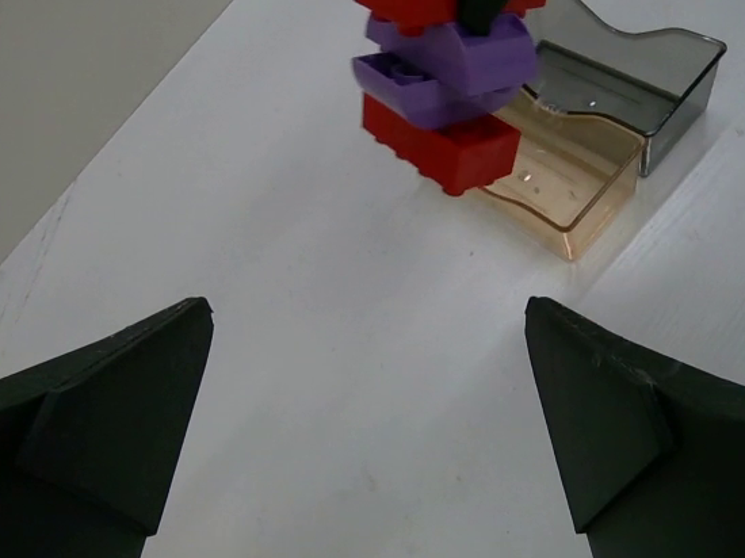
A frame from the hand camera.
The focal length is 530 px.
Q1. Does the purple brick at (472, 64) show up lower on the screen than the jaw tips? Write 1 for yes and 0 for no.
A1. 0

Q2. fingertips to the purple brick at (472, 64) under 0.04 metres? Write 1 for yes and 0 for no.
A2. 0

